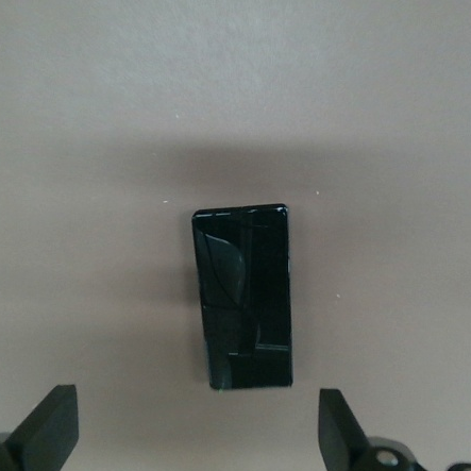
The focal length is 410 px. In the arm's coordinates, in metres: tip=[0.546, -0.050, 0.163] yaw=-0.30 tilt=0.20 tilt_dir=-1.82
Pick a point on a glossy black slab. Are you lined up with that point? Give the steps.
Glossy black slab: at (239, 241)
Going straight down, the gripper lands at: (210, 262)
Gap right in the picture ~ 0.023 m
Gap up in the picture ~ 0.017 m
Picture right, in the arm's axes = (cos(yaw), sin(yaw)) = (cos(-0.30), sin(-0.30)) = (0.955, -0.296)
Picture up, in the arm's axes = (-sin(yaw), cos(yaw)) = (0.296, 0.955)
Move = gap right * picture right + gap up * picture up = 0.023 * (0.955, -0.296) + 0.017 * (0.296, 0.955) = (0.027, 0.009) m
Goal = tip + move = (0.546, -0.050) + (0.027, 0.009) = (0.573, -0.041) m
Distance to move = sqrt(0.027**2 + 0.009**2) = 0.028 m
Lined up (within 0.02 m)? 0.028 >= 0.02, so no
